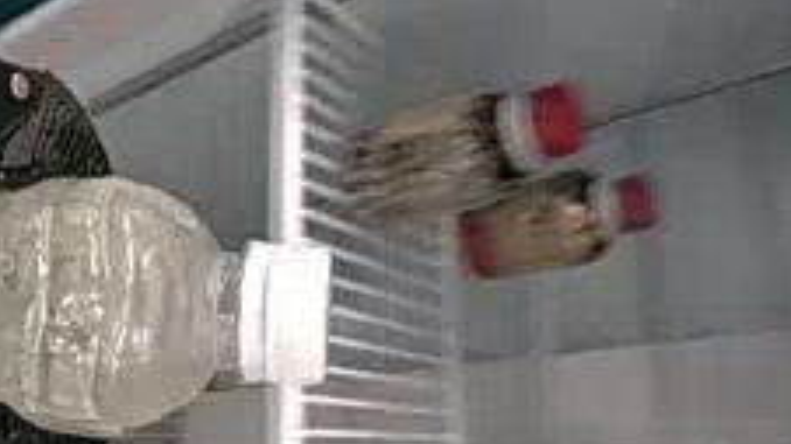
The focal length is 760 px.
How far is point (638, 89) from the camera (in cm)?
59.9
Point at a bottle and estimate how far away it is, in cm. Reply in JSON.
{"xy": [50, 298], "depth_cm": 14.1}
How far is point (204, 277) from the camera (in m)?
0.152
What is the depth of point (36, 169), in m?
0.156
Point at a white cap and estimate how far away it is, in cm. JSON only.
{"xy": [288, 270], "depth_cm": 15.4}
